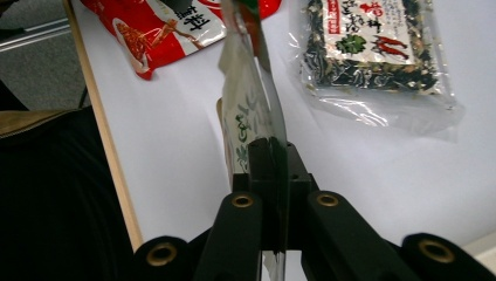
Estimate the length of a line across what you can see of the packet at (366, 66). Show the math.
Physical size ~ 16.2 cm
Endpoints: (300, 66), (445, 66)
Size in pixels = 445 - 300 = 145 px
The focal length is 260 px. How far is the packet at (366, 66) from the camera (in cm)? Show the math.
Depth = focal length * physical size / size in pixels = 260 * 16.2 / 145 = 29.0 cm
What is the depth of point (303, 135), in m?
0.262
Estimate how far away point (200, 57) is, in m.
0.291
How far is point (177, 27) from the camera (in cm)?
29.1
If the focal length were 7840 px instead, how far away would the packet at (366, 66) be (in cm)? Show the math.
Depth = focal length * physical size / size in pixels = 7840 * 16.2 / 145 = 875.9 cm
